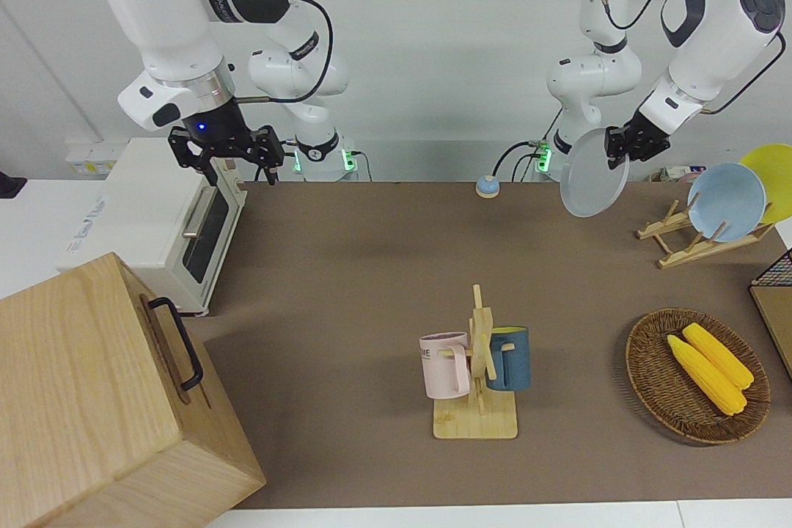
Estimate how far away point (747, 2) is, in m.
0.586
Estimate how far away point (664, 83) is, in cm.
70.2
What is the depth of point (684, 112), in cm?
69.4
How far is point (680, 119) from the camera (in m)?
0.692
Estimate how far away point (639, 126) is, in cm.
77.6
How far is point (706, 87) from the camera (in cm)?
67.0
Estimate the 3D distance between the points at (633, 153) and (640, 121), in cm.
9.3
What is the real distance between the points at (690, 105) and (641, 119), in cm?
8.6
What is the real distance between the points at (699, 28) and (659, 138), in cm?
17.9
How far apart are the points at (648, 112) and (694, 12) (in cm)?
14.2
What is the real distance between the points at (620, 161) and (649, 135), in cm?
11.4
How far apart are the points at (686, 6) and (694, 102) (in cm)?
13.4
